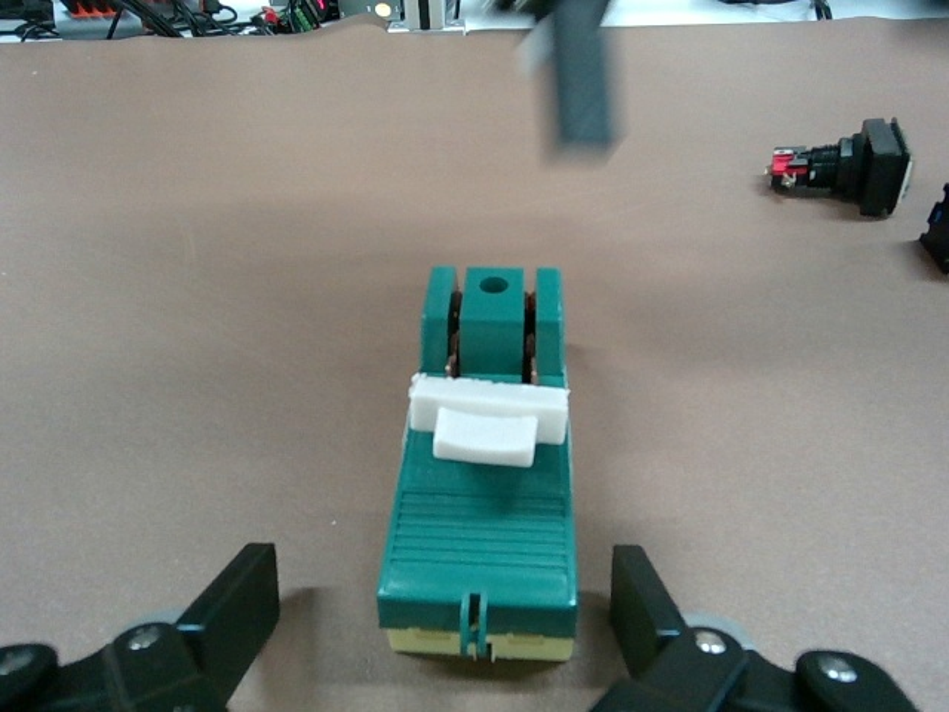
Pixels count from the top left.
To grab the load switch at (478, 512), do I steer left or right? right
